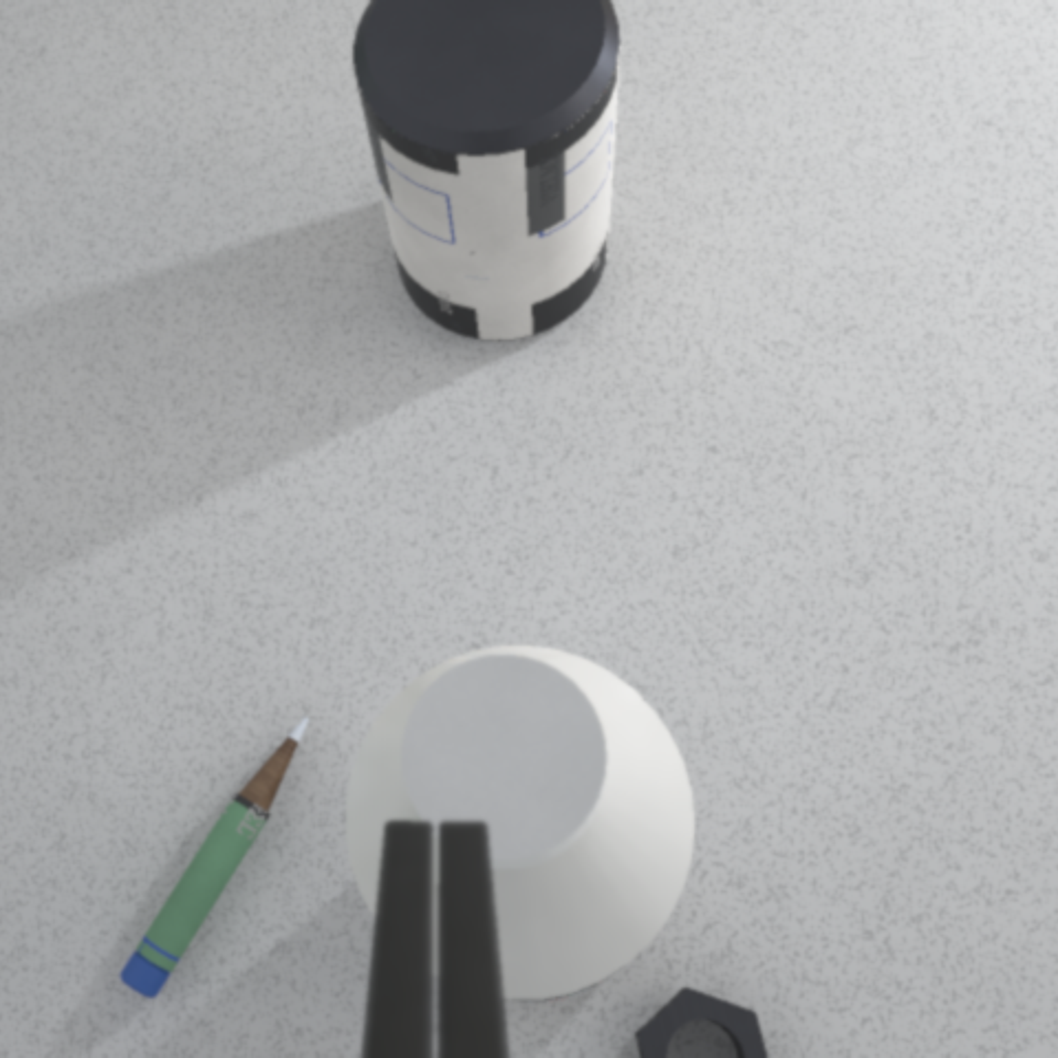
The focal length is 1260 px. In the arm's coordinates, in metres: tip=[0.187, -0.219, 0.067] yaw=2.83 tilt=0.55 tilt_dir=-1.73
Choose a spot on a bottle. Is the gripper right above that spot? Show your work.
Bottle: at (534, 803)
Going straight down, the gripper lands at: (480, 934)
Error right in the picture ≈ 0.011 m
Error up in the picture ≈ 0.016 m
Picture right, in the arm's axes = (cos(yaw), sin(yaw)) = (cos(2.83), sin(2.83)) = (-0.952, 0.307)
Picture up, in the arm's axes = (-sin(yaw), cos(yaw)) = (-0.307, -0.952)
Move = error right · picture right + error up · picture up = 0.011 · (-0.952, 0.307) + 0.016 · (-0.307, -0.952) = (-0.015, -0.012) m
New position = tip + move = (0.187, -0.219) + (-0.015, -0.012) = (0.172, -0.231) m
Length of the move = √((-0.015)² + (-0.012)²) = 0.019 m
Lined up (within 0.02 m)? 0.019 < 0.02, so yes
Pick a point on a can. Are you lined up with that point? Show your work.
Can: at (492, 153)
Going straight down, the gripper lands at: (480, 934)
Error right in the picture ≈ 0.002 m
Error up in the picture ≈ 0.201 m
Picture right, in the arm's axes = (cos(yaw), sin(yaw)) = (cos(2.83), sin(2.83)) = (-0.952, 0.307)
Picture up, in the arm's axes = (-sin(yaw), cos(yaw)) = (-0.307, -0.952)
Move = error right · picture right + error up · picture up = 0.002 · (-0.952, 0.307) + 0.201 · (-0.307, -0.952) = (-0.064, -0.191) m
New position = tip + move = (0.187, -0.219) + (-0.064, -0.191) = (0.123, -0.410) m
Length of the move = √((-0.064)² + (-0.191)²) = 0.201 m
Lined up (within 0.02 m)? 0.201 ≥ 0.02, so no
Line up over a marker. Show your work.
Marker: at (208, 873)
Going straight down, the gripper lands at: (480, 934)
Error right in the picture ≈ -0.088 m
Error up in the picture ≈ 0.025 m
Picture right, in the arm's axes = (cos(yaw), sin(yaw)) = (cos(2.83), sin(2.83)) = (-0.952, 0.307)
Picture up, in the arm's axes = (-sin(yaw), cos(yaw)) = (-0.307, -0.952)
Move = error right · picture right + error up · picture up = -0.088 · (-0.952, 0.307) + 0.025 · (-0.307, -0.952) = (0.076, -0.051) m
New position = tip + move = (0.187, -0.219) + (0.076, -0.051) = (0.263, -0.270) m
Length of the move = √(0.076² + (-0.051)²) = 0.092 m
Lined up before moving (within 0.02 m)? 0.092 ≥ 0.02, so no
